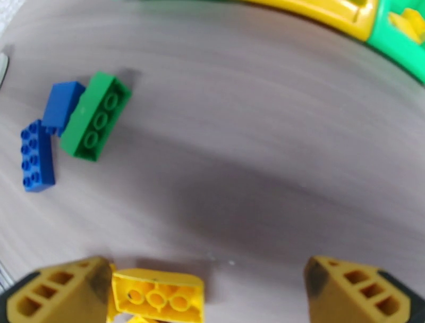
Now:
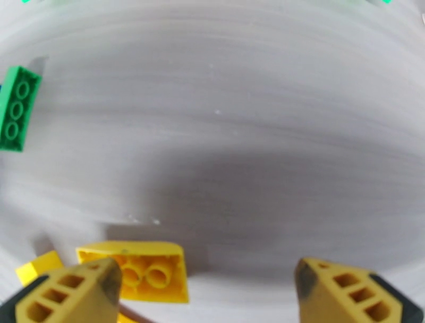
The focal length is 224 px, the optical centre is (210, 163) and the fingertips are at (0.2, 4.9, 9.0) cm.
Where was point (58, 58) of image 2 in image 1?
[151, 77]
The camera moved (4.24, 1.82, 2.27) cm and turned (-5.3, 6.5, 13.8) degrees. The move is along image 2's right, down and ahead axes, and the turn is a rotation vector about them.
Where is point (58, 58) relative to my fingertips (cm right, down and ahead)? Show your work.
Match in image 1: (151, 77)
Lens distortion: too large to triangulate
Depth by eye ≈ 12.8 cm
Right of the camera ≈ -12.1 cm
Down from the camera ≈ -8.3 cm
From the fingertips = (right, down, depth) - fingertips = (-12.1, -8.3, 12.8) - (0.2, 4.9, 9.0) = (-12.3, -13.2, 3.8) cm
Would closing now pinch that exact spot? no
